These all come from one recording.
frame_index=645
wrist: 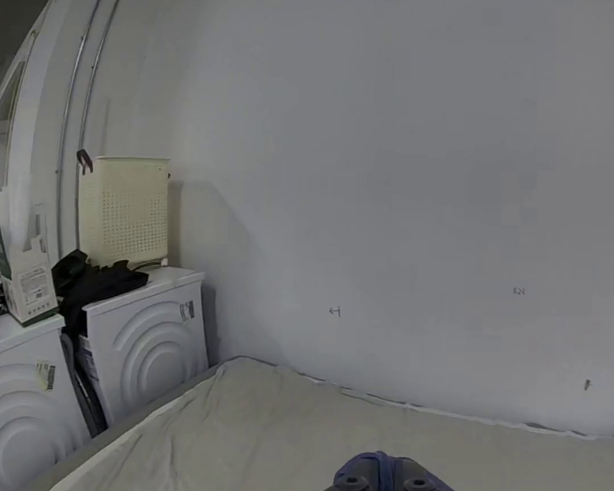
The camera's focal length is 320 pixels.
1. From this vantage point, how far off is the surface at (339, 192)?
116.1 cm.
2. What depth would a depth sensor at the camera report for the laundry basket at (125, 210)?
126.3 cm.
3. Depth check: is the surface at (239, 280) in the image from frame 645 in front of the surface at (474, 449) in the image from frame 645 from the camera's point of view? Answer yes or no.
No.
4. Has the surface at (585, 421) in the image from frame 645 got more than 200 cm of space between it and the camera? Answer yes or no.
No.
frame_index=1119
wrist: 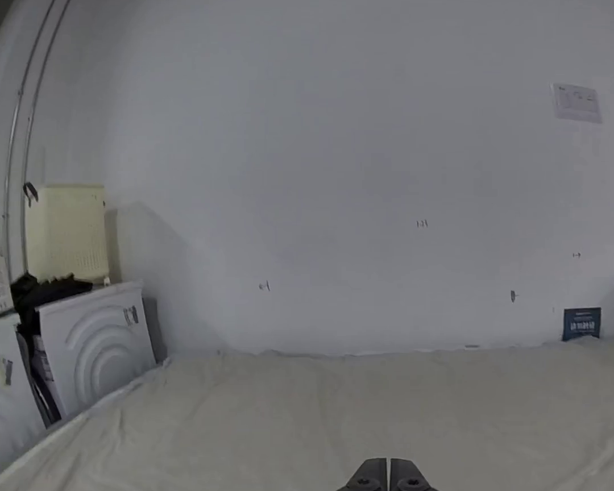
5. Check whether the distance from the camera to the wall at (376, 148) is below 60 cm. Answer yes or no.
No.
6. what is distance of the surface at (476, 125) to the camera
105.6 cm.
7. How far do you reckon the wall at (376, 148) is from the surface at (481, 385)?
89.7 cm.
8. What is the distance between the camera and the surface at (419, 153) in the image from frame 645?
100.9 cm.
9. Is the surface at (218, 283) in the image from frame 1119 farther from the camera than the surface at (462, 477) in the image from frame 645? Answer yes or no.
Yes.
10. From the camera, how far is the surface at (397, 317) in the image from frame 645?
107.7 cm.
